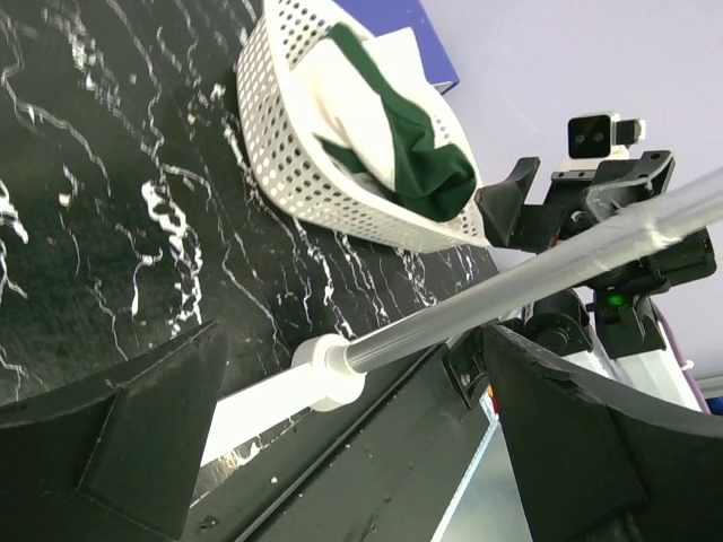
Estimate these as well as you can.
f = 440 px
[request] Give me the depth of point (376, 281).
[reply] approx. 48.1 cm
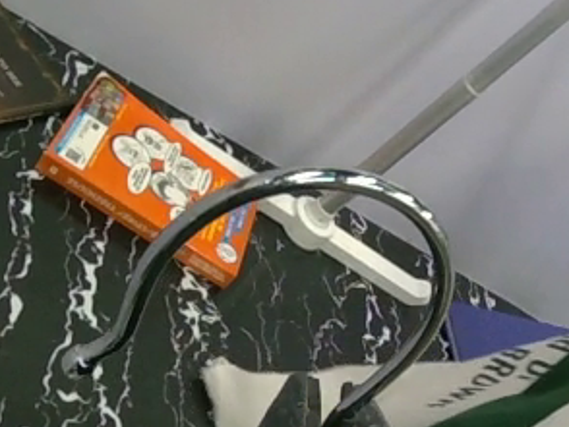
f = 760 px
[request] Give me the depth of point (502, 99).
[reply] approx. 85.8 cm
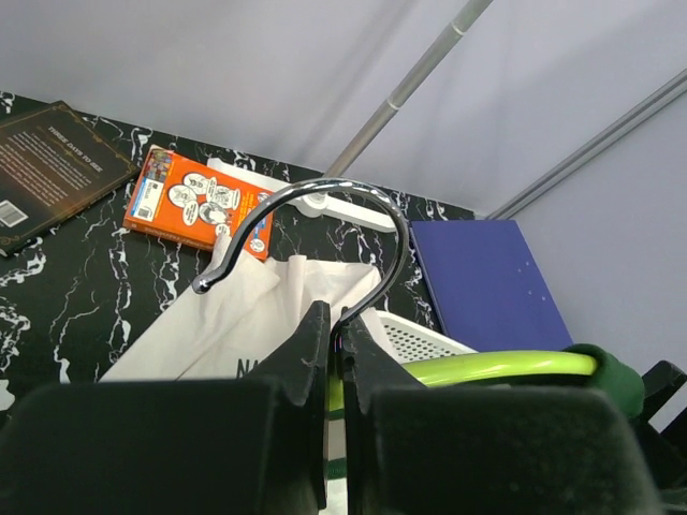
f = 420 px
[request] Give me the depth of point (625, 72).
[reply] approx. 73.1 cm
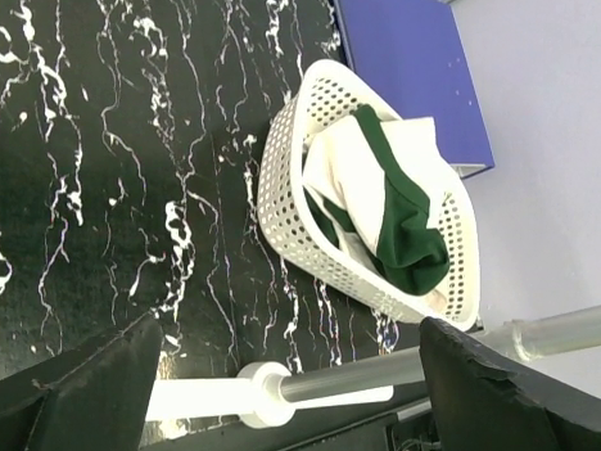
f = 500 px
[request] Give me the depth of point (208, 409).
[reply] approx. 39.9 cm
